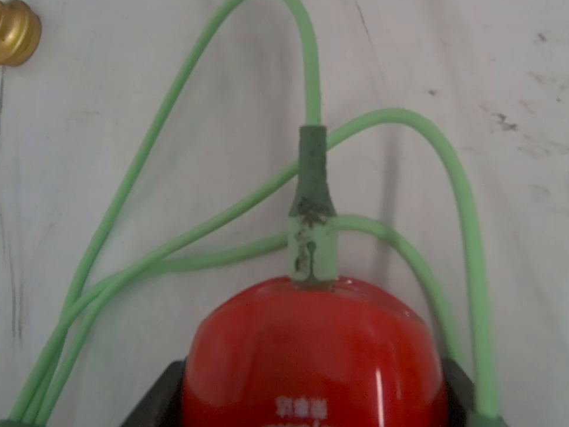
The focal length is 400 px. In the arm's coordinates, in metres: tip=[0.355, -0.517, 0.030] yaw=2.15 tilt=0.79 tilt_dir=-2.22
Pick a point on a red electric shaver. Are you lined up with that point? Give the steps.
Red electric shaver: at (316, 396)
Where the gripper would land if lowered straight down: (316, 384)
Offset right in the image ~ 0.010 m
Offset up in the image ~ 0.005 m, after correcting for the viewing angle (in raw pixels, the point is below the landing spot)
Image right, in the arm's axes = (cos(yaw), sin(yaw)) = (cos(2.15), sin(2.15)) = (-0.547, 0.837)
Image up, in the arm's axes = (-sin(yaw), cos(yaw)) = (-0.837, -0.547)
Move = offset right * image right + offset up * image up = 0.010 * (-0.547, 0.837) + 0.005 * (-0.837, -0.547) = (-0.010, 0.006) m
Goal = tip + move = (0.355, -0.517) + (-0.010, 0.006) = (0.345, -0.511) m
Length of the move = sqrt((-0.010)**2 + 0.006**2) = 0.012 m
Lined up (within 0.02 m)? 0.012 < 0.02, so yes
